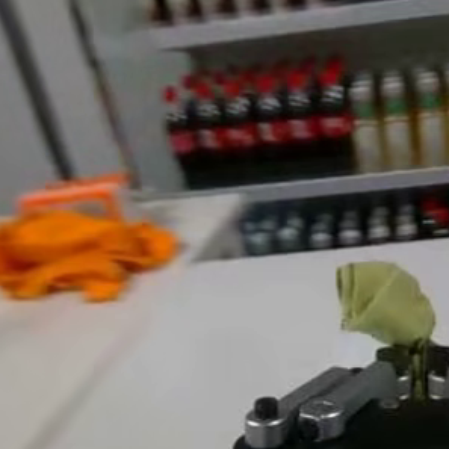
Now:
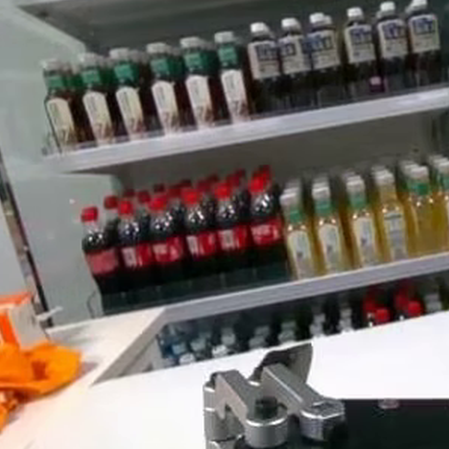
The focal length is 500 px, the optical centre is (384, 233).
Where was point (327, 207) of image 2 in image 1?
[398, 104]
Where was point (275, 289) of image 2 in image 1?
[342, 181]
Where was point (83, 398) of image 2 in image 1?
[181, 277]
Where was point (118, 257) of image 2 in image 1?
[197, 138]
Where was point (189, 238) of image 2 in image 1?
[262, 125]
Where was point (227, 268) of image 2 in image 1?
[297, 156]
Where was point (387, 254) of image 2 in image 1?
out of view
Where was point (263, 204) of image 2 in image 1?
[334, 96]
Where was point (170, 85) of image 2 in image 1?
out of view
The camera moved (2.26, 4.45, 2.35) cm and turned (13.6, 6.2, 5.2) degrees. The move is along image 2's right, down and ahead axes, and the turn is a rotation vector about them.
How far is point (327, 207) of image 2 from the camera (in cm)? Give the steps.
Match in image 1: (398, 104)
Lens distortion: small
Corrected for the turn = (398, 104) rotated by (-13.6, -6.2, -5.2) degrees = (338, 227)
Parallax in y = 227 - 207 = 20 px
Pixels from centre = 227 - 233 = -6 px
Depth = (focal length * move down - pixels from centre * move ahead) / parallax = (500 * 4.45 - (-6) * 2.35) / 20 = (2225 - (-14.1)) / 20 = 2239.1 / 20 = 112.0 cm
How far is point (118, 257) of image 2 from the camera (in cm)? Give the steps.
Match in image 1: (197, 138)
Lens distortion: small
Corrected for the turn = (197, 138) rotated by (-13.6, -6.2, -5.2) degrees = (132, 277)
Parallax in y = 277 - 257 = 20 px
Pixels from centre = 277 - 233 = 44 px
Depth = (focal length * move down - pixels from centre * move ahead) / parallax = (500 * 4.45 - 44 * 2.35) / 20 = (2225 - 103.4) / 20 = 2121.6 / 20 = 106.1 cm
